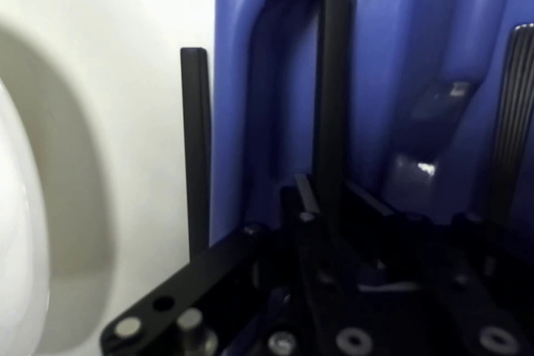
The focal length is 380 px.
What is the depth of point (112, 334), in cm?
8.1
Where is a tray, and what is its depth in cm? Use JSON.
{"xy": [374, 43], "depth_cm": 14.4}
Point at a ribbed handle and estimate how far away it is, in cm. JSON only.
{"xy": [524, 87], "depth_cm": 13.8}
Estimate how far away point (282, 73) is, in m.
0.153
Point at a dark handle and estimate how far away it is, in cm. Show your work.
Position in the image: (334, 71)
Endpoints: (314, 106), (348, 108)
Apparent span = sqrt((348 - 314)^2 + (108 - 106)^2) = 34 px
Physical span: about 1.3 cm
Distance from the camera = focal length * physical span / apparent span = 380 * 1.3 / 34 = 14.5 cm
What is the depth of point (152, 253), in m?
0.200
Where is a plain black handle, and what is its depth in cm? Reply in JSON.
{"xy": [196, 142], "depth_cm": 17.2}
